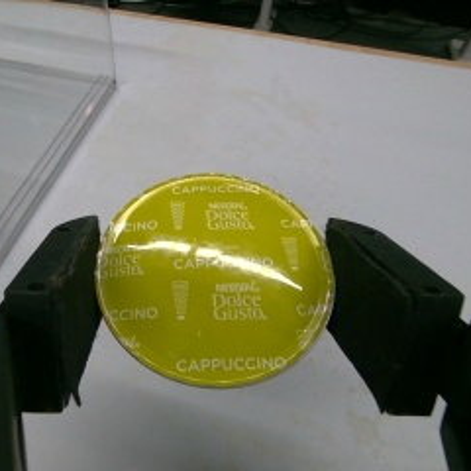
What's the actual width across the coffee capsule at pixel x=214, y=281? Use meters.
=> 0.046 meters
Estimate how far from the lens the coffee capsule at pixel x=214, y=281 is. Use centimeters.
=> 8.1 centimeters
